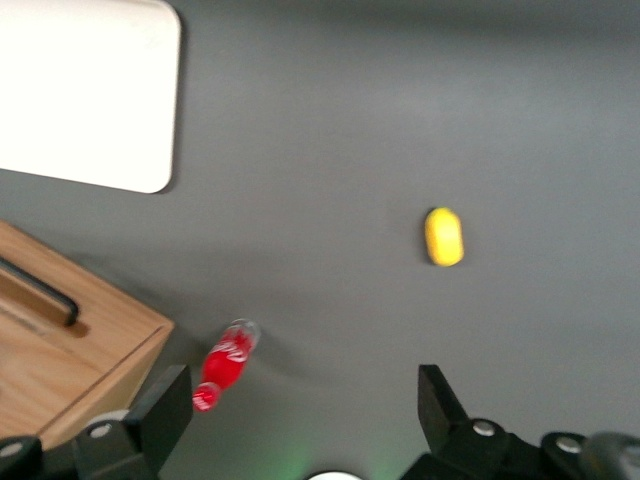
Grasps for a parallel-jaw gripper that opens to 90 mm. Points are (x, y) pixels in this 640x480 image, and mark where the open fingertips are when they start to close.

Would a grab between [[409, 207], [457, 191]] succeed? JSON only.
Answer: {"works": false, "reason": "misses"}

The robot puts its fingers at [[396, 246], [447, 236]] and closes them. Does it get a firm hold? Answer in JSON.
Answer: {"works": false, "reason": "finger_hits_object"}

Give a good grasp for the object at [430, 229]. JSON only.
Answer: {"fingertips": [[420, 238], [463, 233]]}

